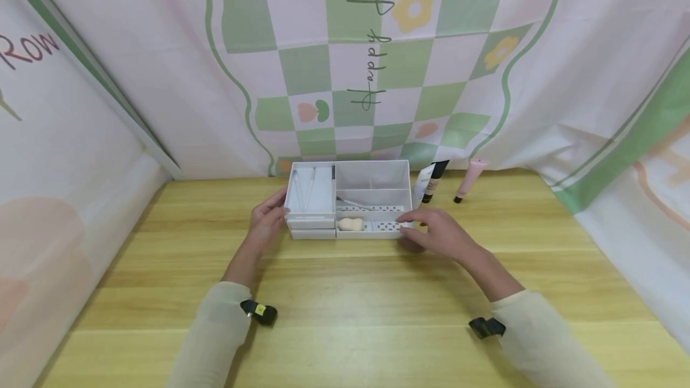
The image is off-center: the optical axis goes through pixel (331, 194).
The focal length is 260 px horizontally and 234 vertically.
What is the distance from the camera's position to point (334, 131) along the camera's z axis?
1.857ft

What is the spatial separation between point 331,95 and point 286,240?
13.72 inches

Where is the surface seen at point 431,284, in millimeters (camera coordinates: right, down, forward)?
(183, 184, 473)

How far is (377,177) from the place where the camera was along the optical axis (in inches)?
23.94

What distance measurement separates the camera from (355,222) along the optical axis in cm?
54.6

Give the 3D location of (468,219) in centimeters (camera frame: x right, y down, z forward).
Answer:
(30.8, 6.4, 58.4)

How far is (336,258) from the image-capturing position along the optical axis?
526 mm

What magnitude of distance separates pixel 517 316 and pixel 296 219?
366mm

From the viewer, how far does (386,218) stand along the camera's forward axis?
0.583 metres

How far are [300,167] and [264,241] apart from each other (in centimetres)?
21.1

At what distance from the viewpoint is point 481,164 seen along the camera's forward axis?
50.9cm

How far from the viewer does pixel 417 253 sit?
20.44 inches

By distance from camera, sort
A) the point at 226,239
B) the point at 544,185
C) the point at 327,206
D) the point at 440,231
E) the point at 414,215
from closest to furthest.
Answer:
the point at 440,231, the point at 414,215, the point at 327,206, the point at 226,239, the point at 544,185

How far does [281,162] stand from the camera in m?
0.656

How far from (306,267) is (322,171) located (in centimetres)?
23.2

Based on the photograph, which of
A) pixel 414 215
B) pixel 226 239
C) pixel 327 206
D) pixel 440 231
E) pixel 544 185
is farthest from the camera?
pixel 544 185

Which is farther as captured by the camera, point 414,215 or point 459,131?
point 459,131

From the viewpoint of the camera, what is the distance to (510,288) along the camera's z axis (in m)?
0.352

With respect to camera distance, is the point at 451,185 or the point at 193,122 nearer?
the point at 193,122

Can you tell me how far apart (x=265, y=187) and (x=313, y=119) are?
10.57 inches

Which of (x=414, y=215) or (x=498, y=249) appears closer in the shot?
(x=414, y=215)

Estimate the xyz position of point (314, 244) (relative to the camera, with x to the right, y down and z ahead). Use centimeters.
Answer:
(-3.7, 12.2, 55.5)

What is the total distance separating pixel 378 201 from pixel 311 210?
0.631ft
